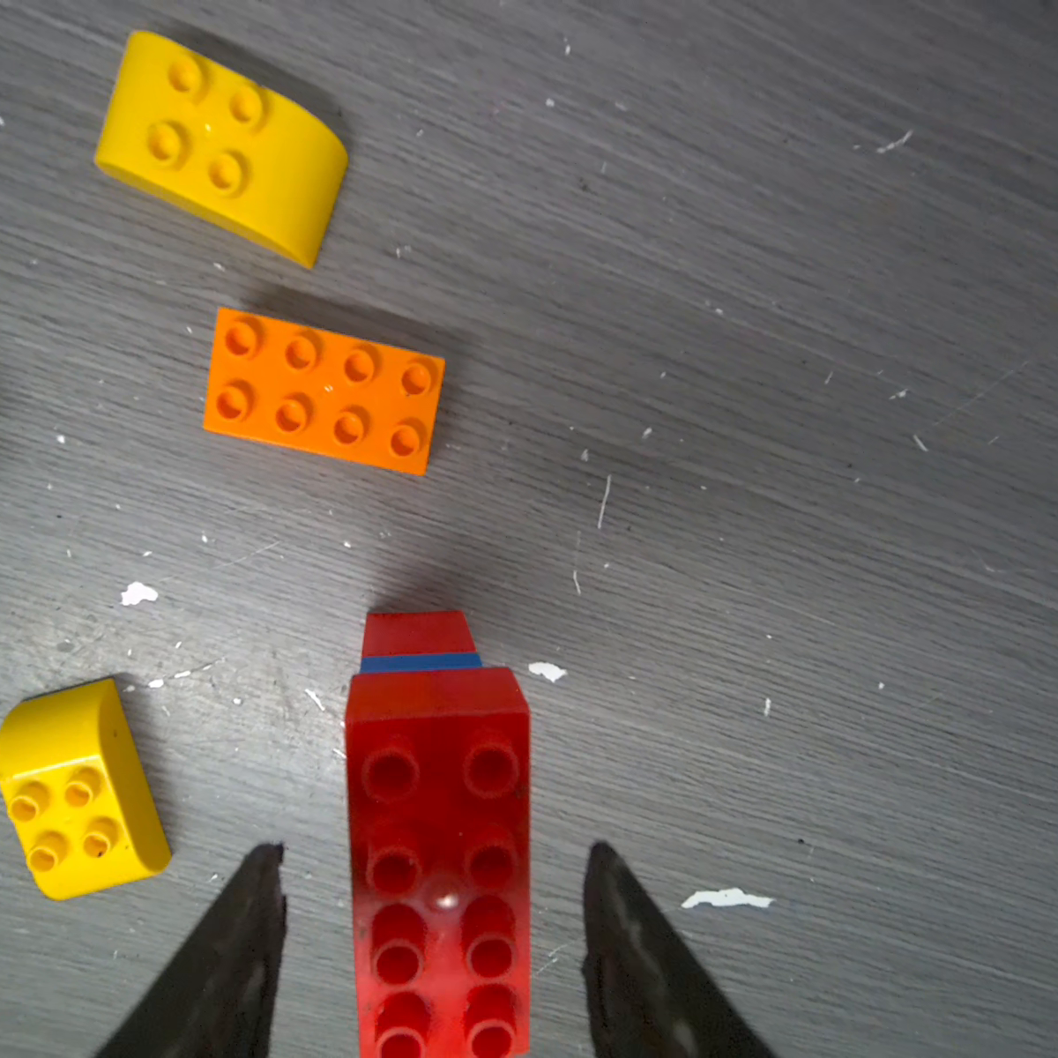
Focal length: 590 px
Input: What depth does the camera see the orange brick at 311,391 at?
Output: 16.0 cm.
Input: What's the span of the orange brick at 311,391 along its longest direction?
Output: 6.1 cm.
